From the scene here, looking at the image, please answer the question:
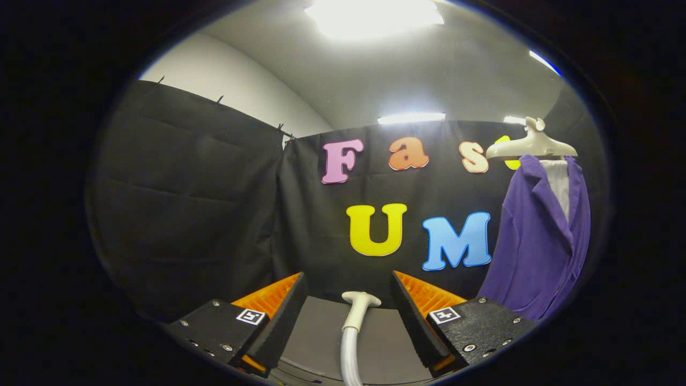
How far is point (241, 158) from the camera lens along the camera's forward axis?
85.7cm

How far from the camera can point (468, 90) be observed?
4.777 ft

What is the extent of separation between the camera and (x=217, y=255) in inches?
25.79

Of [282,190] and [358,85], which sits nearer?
[282,190]

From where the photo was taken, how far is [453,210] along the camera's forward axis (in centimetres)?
71.8

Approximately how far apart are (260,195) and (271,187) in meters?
0.108

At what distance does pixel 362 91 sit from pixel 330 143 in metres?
1.538

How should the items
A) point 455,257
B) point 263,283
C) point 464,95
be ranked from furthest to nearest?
1. point 464,95
2. point 263,283
3. point 455,257

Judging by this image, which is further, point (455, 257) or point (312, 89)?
point (312, 89)

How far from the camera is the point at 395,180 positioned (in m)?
0.897

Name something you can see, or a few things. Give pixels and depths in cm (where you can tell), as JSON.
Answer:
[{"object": "grey tabletop", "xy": [316, 338]}, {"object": "black cloth wall", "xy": [203, 203], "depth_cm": 62.9}, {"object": "cream hanger", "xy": [531, 145]}, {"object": "purple jacket", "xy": [538, 241]}]

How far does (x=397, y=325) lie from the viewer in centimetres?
28.1

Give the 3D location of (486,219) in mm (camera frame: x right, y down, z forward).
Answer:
(648, 104, 628)

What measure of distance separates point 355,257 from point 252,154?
904 millimetres

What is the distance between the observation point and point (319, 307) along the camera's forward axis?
38.5 cm

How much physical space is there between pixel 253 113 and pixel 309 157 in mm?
826

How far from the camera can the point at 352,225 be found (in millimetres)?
908

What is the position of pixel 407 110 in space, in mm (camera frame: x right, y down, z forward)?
(931, -1602, 2306)
